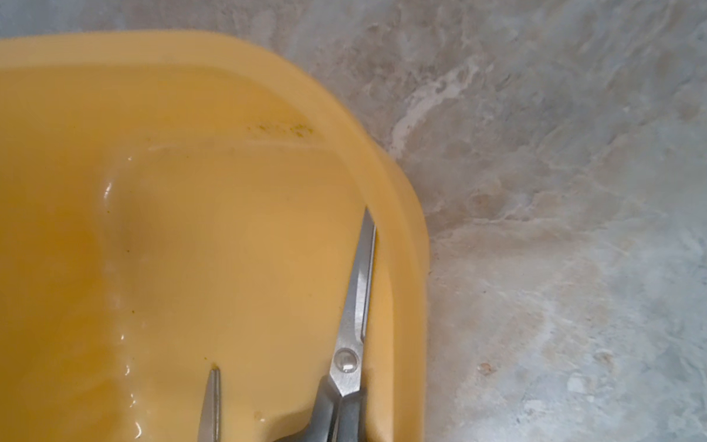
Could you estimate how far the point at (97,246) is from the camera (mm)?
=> 181 millimetres
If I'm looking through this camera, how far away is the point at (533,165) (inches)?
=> 5 inches
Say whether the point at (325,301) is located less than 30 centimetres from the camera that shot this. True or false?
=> true
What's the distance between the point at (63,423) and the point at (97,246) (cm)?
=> 7 centimetres
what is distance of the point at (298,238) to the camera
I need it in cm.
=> 16 centimetres
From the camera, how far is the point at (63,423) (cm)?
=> 17 centimetres
